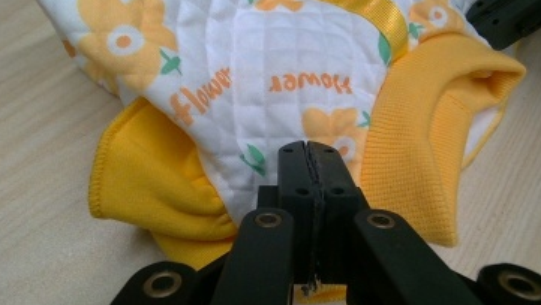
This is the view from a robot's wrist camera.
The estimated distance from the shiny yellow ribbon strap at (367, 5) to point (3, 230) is 150 mm.
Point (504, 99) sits 156 mm from the camera.
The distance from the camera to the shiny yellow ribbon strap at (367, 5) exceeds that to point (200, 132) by 30 mm.
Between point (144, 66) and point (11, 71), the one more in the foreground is point (144, 66).
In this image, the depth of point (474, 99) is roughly 141 mm.
